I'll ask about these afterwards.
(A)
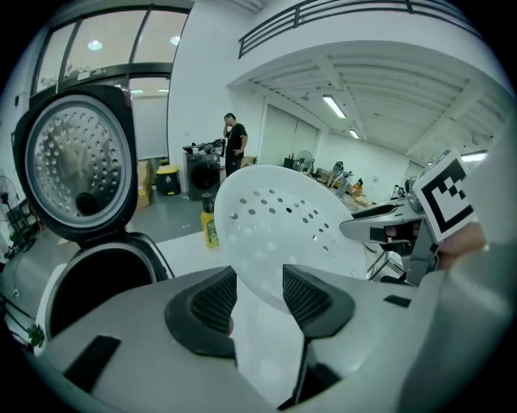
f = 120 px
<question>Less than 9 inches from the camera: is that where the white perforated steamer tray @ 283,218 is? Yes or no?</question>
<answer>yes</answer>
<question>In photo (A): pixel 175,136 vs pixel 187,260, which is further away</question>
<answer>pixel 175,136</answer>
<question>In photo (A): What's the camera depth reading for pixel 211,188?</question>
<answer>89.3 inches</answer>
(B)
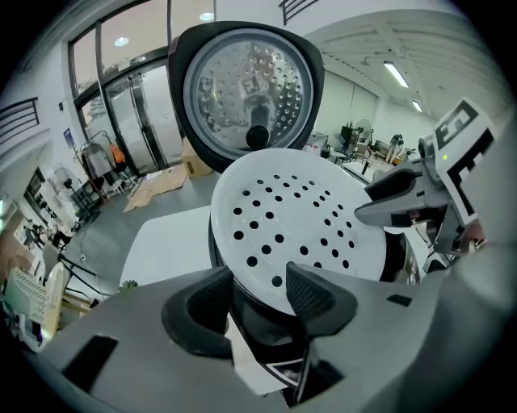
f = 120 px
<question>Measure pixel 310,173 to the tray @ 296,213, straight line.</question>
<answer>3.0 inches</answer>
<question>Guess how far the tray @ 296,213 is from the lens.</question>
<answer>6.3 inches</answer>
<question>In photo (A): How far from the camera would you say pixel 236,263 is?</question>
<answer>3.7 inches</answer>
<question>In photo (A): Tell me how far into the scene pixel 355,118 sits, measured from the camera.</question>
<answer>104.3 inches</answer>
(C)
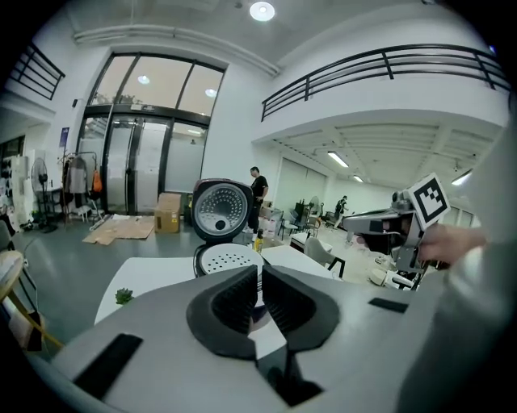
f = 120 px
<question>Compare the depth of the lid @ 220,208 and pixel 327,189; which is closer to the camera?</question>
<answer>the lid @ 220,208</answer>
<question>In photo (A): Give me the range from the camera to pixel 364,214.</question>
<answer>7.1 inches</answer>
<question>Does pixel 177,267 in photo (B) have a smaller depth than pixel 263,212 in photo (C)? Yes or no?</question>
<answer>yes</answer>
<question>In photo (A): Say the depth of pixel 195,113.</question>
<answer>77.6 inches</answer>
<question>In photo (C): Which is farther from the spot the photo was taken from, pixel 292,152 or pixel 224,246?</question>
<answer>pixel 292,152</answer>
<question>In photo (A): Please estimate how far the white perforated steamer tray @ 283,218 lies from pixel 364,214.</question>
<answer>6.3 inches</answer>
